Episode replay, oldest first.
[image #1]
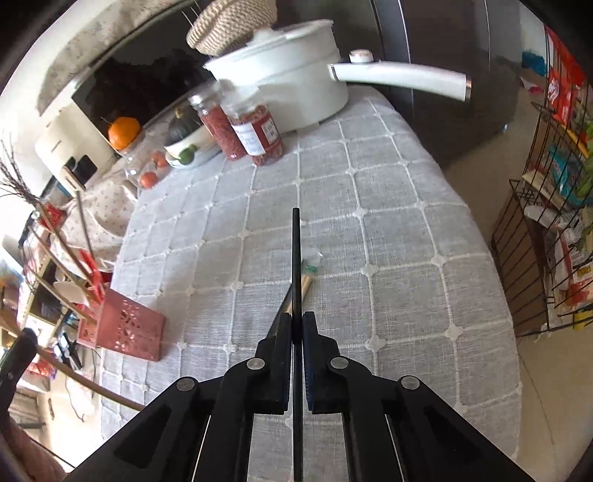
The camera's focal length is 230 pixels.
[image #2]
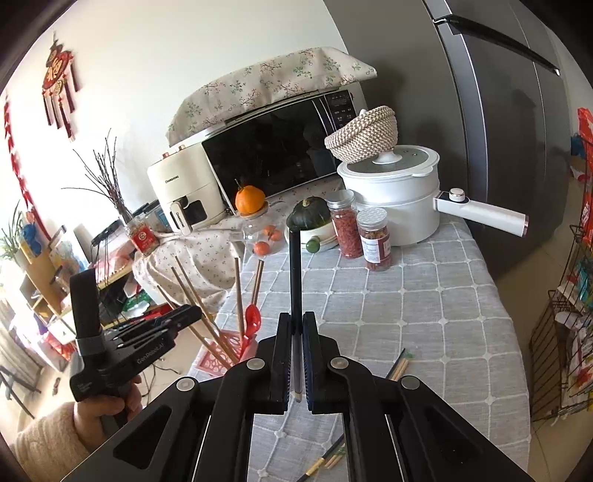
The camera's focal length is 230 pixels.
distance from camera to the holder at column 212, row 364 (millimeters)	300
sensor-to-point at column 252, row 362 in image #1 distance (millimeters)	77
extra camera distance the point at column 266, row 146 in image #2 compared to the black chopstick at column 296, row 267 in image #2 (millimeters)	434
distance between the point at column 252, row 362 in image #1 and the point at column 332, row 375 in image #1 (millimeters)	30
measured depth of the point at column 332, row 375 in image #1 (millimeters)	74
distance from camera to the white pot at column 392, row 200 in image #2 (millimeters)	395
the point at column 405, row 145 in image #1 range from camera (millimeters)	262
